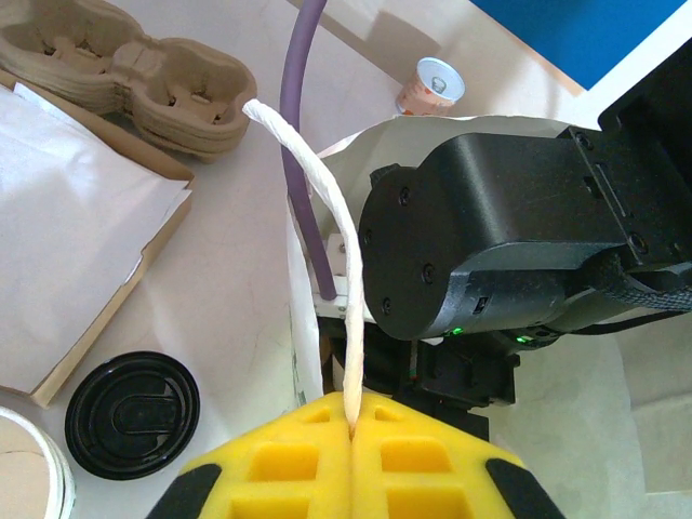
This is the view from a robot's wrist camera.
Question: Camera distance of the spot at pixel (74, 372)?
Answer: It's 0.323m away.

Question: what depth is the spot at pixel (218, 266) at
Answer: The spot at pixel (218, 266) sits about 0.406m away.

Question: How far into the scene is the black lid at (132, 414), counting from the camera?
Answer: That's 0.320m.

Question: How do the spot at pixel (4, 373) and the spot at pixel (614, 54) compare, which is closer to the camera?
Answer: Looks like the spot at pixel (4, 373).

